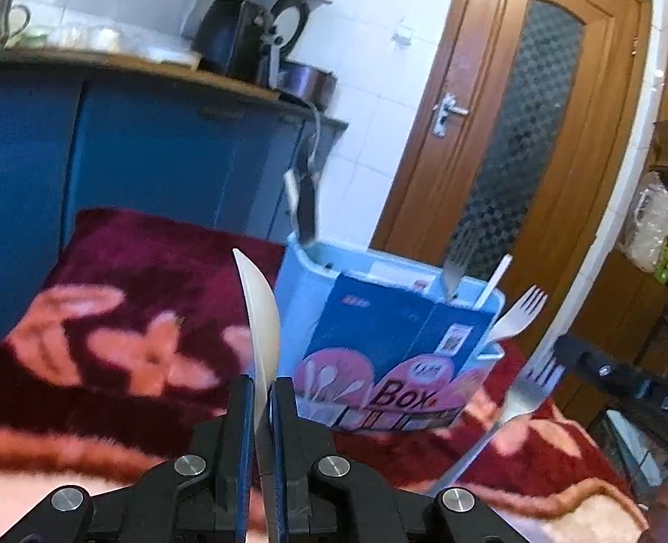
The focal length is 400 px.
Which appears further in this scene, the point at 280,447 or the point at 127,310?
the point at 127,310

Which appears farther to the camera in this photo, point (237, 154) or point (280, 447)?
point (237, 154)

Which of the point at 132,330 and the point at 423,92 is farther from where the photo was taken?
the point at 423,92

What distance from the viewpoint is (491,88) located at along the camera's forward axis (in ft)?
4.400

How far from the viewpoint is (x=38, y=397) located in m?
0.182

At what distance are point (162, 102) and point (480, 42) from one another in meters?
1.276

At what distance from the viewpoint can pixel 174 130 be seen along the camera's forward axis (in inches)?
26.04

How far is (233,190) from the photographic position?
0.986m

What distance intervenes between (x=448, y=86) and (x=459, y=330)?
4.631ft

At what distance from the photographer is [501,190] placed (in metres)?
1.451

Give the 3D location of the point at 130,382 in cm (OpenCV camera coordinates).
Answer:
(-14.2, 8.0, 24.8)

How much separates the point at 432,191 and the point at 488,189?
232 millimetres

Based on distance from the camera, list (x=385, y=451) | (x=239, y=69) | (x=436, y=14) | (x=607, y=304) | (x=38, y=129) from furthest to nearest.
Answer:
(x=436, y=14) > (x=607, y=304) > (x=239, y=69) > (x=38, y=129) > (x=385, y=451)

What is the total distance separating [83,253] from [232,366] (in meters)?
0.199

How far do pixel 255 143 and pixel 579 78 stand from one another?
51.15 inches

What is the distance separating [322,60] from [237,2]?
58.7 cm

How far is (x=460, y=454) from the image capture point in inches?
11.27

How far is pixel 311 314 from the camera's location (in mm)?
226

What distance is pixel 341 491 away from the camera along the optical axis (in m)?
0.071

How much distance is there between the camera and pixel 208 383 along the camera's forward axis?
0.276m

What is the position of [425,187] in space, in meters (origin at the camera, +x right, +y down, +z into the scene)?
(0.368, -0.327, 1.521)

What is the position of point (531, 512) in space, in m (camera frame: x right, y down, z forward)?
(0.166, 0.184, 0.244)

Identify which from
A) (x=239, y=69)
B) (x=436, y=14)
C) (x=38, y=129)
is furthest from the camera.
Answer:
(x=436, y=14)
